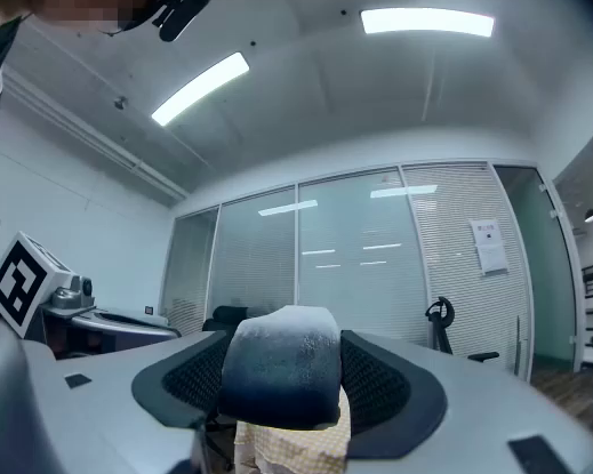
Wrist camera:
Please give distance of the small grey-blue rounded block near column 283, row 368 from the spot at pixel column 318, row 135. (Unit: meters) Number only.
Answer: 2.44
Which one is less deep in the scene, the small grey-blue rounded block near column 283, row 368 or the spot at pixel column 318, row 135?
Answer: small grey-blue rounded block near column 283, row 368
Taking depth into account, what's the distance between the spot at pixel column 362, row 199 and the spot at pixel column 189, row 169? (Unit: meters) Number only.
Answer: 3.08
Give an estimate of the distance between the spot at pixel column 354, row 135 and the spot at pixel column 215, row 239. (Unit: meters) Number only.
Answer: 2.12
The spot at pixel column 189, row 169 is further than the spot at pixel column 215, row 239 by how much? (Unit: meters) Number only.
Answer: 0.83
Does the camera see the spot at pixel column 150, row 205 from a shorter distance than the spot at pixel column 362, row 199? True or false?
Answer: false
